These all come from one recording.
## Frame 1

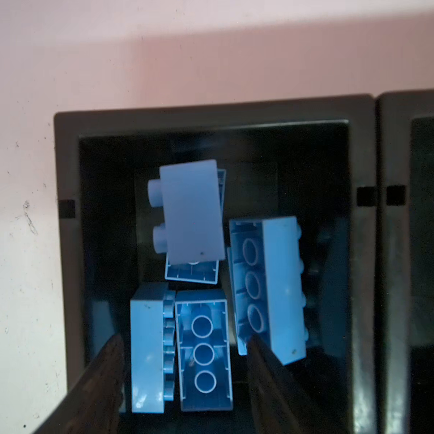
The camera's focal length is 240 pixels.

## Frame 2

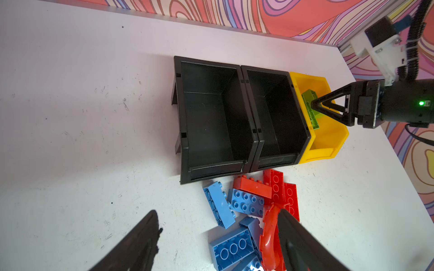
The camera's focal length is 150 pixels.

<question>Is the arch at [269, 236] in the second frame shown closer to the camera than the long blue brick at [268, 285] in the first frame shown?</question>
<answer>Nope.</answer>
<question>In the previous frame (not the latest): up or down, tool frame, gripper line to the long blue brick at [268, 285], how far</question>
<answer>0.009 meters up.</answer>
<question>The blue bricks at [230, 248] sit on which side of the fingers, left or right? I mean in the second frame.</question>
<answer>Right.</answer>
